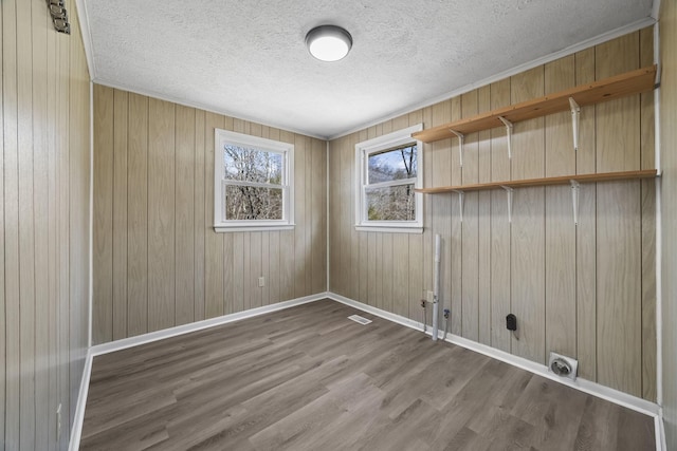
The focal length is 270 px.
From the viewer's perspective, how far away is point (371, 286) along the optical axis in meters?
3.58

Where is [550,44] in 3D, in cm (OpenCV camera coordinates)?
(154, -131, 199)

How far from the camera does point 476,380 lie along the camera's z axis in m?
2.07

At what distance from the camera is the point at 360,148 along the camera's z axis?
3713 millimetres

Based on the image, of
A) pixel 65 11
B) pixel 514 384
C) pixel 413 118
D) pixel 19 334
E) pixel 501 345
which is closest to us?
pixel 19 334

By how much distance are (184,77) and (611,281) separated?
369cm

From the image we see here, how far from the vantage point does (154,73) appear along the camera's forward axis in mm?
2379

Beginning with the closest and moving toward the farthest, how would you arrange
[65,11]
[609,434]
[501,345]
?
[65,11] → [609,434] → [501,345]

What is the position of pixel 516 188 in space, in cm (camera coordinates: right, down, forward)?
(149, -31, 229)

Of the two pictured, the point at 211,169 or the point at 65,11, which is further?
the point at 211,169

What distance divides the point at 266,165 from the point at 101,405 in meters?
2.76

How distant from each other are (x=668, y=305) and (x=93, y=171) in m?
4.11

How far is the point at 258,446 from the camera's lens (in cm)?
149

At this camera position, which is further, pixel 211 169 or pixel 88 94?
pixel 211 169

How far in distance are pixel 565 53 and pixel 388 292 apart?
270 cm

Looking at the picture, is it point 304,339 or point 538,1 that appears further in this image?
point 304,339

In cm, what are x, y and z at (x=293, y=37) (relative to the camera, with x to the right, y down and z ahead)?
(-31, -132, 192)

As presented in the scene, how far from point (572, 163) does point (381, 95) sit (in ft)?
5.70

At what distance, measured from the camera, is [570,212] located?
2031 millimetres

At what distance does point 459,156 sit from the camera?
267 centimetres

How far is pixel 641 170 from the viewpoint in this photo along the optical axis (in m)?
1.67

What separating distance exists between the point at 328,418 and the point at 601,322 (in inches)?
77.3

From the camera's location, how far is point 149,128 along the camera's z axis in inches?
107
